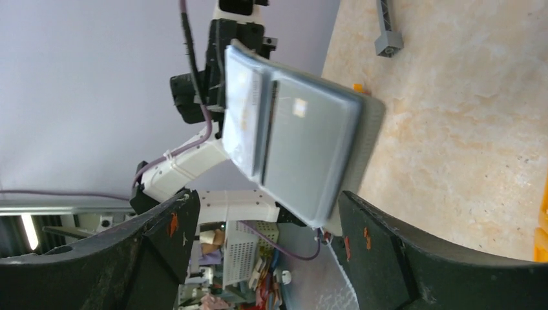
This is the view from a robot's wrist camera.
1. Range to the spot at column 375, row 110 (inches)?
6.3 in.
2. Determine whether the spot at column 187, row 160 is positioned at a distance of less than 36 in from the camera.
Yes.
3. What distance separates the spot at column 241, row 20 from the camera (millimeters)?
319 mm.
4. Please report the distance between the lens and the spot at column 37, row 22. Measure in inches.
23.8 in.
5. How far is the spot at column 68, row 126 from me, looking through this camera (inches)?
28.8 in.
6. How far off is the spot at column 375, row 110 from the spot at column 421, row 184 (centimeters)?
32.0 cm.
